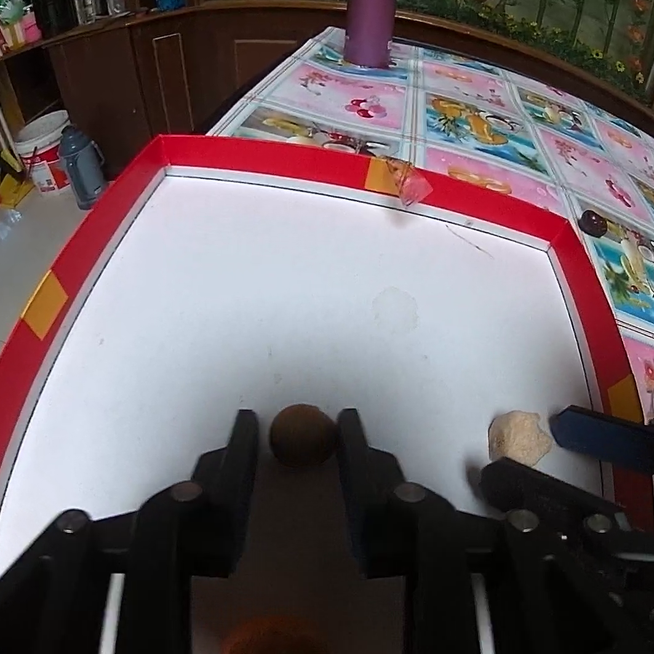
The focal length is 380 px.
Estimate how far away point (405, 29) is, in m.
0.89
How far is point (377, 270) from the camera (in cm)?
17.9
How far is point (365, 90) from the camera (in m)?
0.34
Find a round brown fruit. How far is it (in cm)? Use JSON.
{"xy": [304, 442], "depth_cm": 11.0}
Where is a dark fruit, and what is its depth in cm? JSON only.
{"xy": [593, 223], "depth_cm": 21.3}
